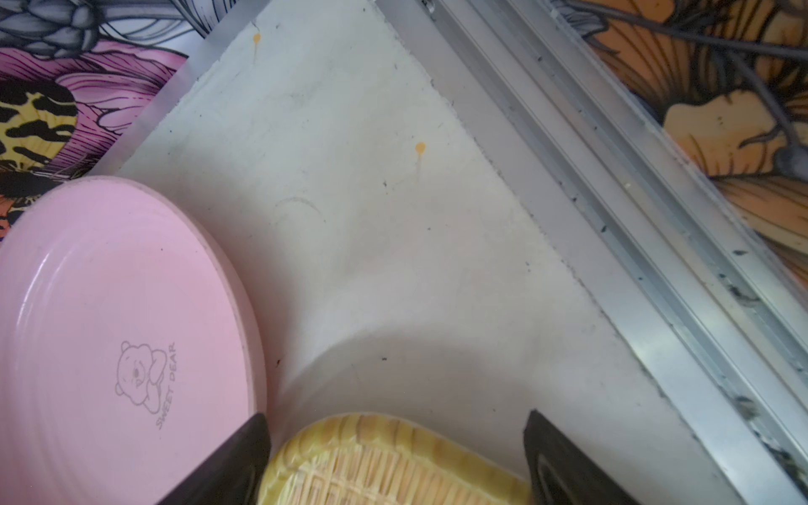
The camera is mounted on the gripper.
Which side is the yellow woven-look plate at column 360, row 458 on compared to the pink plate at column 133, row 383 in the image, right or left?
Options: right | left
right

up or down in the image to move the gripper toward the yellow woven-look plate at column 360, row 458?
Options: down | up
down

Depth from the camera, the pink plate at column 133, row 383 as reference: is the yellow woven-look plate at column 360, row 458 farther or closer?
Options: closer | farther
closer

